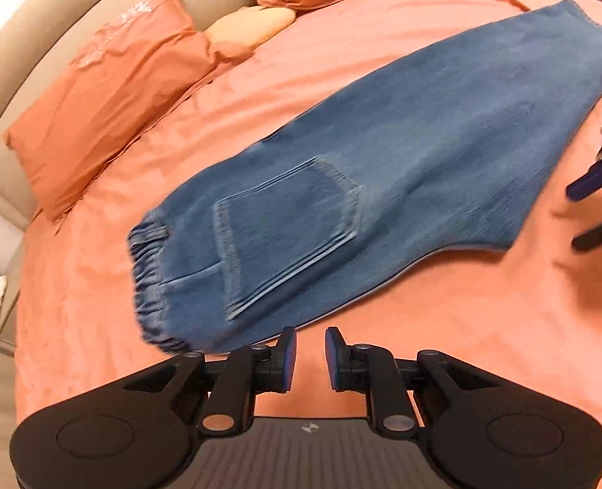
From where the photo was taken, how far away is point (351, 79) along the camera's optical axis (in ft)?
1.20

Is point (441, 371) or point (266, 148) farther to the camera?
point (266, 148)

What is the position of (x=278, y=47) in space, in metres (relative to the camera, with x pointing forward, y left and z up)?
(0.529, 0.048, 0.406)

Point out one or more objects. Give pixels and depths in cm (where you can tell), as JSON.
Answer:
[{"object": "pale peach cushion", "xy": [247, 25], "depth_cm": 57.8}, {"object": "beige padded headboard", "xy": [4, 60]}, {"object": "orange pillow", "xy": [111, 93], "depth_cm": 52.4}, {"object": "pants", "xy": [370, 162], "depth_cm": 27.5}, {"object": "bed", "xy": [451, 314], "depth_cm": 18.5}]

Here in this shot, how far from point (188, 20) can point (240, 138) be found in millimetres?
475

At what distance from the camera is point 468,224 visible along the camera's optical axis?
19.4 cm

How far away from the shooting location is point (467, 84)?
0.923 feet

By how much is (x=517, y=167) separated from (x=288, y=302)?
226 mm

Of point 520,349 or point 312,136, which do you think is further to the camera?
point 312,136

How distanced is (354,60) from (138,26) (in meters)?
0.52

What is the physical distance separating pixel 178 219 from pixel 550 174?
0.36 metres

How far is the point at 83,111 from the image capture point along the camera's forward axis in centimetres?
52.7

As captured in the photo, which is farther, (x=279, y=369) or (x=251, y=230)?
(x=251, y=230)

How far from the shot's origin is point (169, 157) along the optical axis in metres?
0.46

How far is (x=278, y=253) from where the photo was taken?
23.9cm

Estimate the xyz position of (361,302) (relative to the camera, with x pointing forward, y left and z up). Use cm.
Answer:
(21.8, -4.5, -4.2)

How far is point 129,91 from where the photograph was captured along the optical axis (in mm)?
536

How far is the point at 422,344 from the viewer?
0.602ft
